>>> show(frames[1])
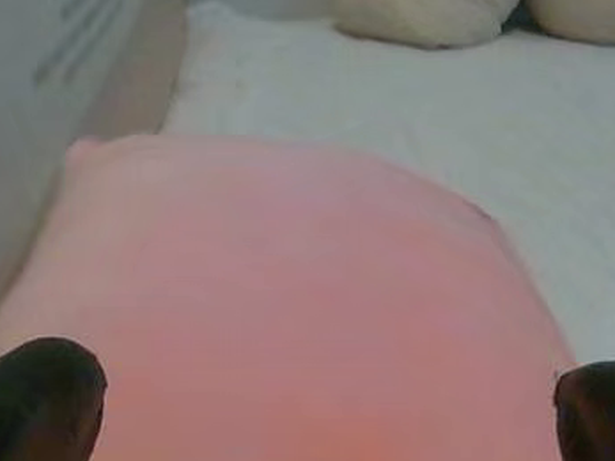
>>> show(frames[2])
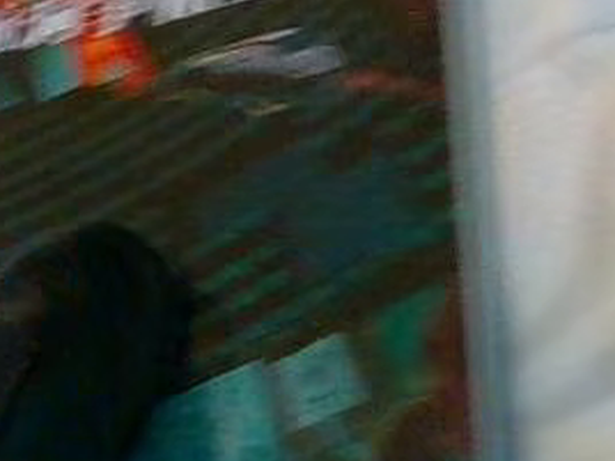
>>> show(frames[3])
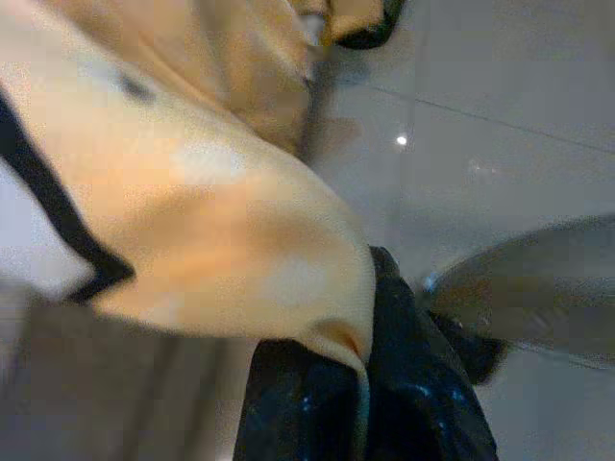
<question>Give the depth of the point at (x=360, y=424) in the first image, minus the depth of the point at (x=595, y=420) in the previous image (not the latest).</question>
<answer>4 inches</answer>
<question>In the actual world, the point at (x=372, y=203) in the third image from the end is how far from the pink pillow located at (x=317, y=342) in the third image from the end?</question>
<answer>4 inches</answer>
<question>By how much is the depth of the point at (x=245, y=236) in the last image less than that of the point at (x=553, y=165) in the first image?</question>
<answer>25 inches</answer>
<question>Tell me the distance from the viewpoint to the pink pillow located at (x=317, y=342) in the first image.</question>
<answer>9 inches</answer>
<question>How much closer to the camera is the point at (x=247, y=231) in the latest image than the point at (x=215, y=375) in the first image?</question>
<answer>6 inches</answer>
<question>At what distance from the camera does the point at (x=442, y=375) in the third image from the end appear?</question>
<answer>9 inches</answer>
